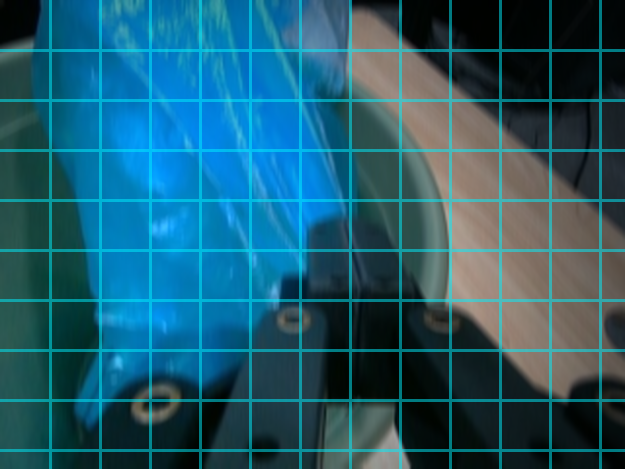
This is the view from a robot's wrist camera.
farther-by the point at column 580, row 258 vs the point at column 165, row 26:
27.5 centimetres
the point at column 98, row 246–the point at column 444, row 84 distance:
52.0 centimetres
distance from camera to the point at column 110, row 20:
11.2 centimetres
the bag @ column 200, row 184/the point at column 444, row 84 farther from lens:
the point at column 444, row 84
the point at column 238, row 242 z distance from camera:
11.3 centimetres
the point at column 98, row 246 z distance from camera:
12.1 centimetres
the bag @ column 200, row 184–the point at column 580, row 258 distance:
39.4 centimetres
